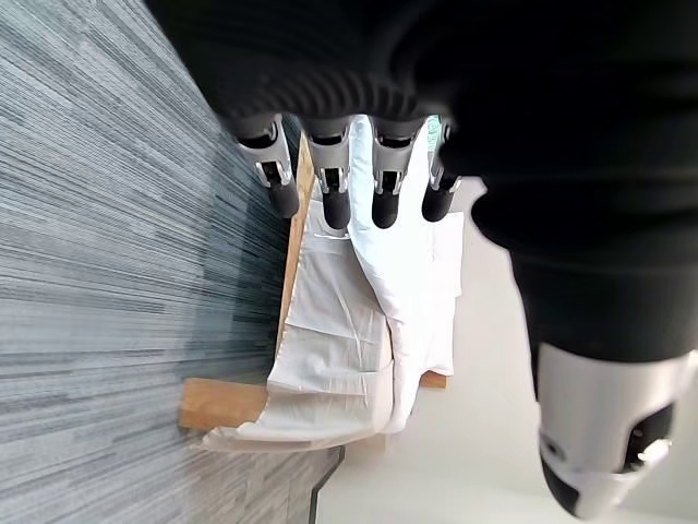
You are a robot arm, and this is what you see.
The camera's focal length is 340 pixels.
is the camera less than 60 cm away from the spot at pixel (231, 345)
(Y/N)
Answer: N
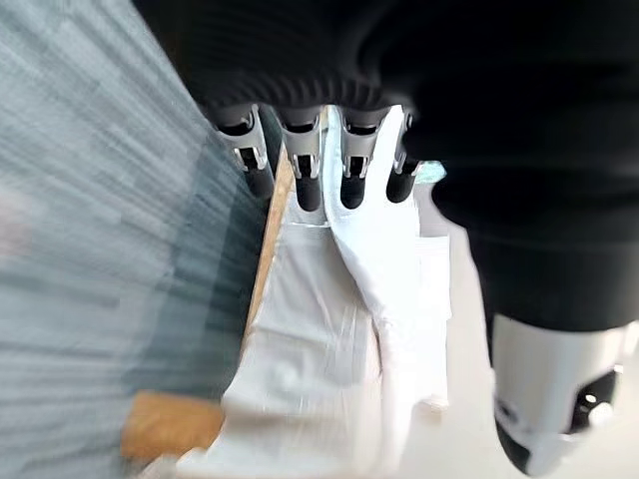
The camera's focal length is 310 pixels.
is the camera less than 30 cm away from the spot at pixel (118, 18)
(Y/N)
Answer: N
